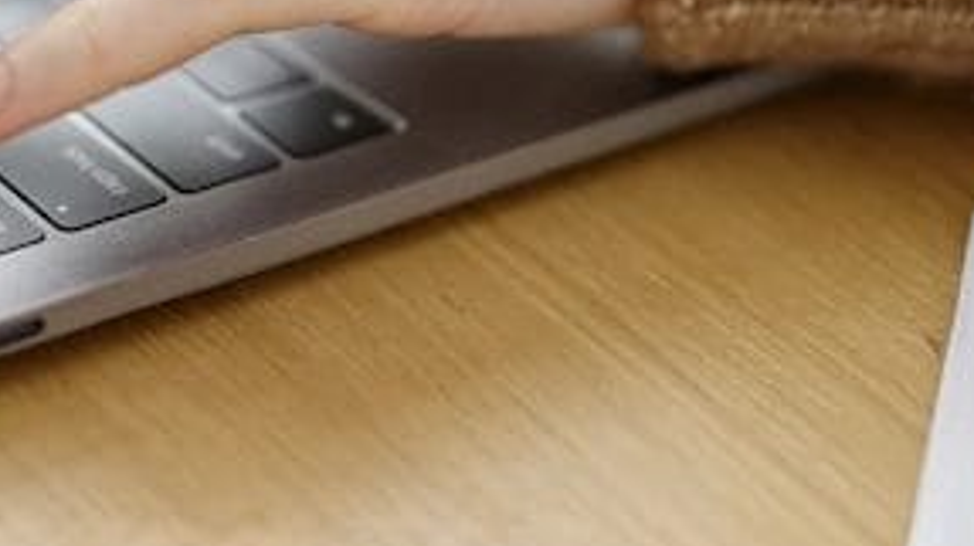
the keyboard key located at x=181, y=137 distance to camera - 637 mm
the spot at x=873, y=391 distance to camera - 599 mm
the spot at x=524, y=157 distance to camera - 643 mm
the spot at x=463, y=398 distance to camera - 593 mm
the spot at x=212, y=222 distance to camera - 617 mm
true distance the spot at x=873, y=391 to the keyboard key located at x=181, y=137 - 118 mm
